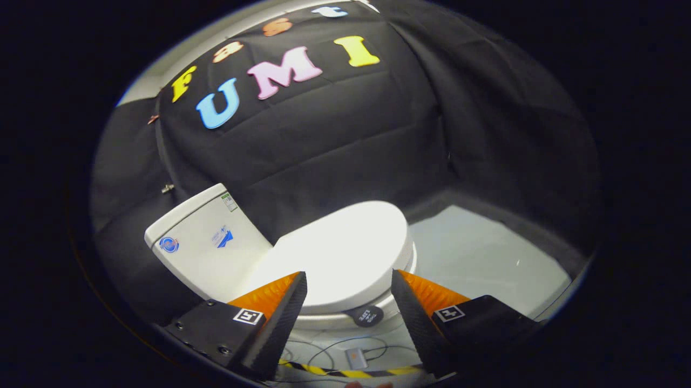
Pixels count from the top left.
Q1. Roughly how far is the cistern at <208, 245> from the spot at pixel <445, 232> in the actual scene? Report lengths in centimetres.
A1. 93.3 cm

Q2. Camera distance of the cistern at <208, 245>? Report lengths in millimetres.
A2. 327 mm

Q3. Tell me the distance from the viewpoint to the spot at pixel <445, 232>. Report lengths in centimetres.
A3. 76.1 cm

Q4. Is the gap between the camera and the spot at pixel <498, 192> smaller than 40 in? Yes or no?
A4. yes

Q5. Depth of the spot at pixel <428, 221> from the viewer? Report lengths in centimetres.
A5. 88.3 cm

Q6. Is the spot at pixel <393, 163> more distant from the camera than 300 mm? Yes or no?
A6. yes

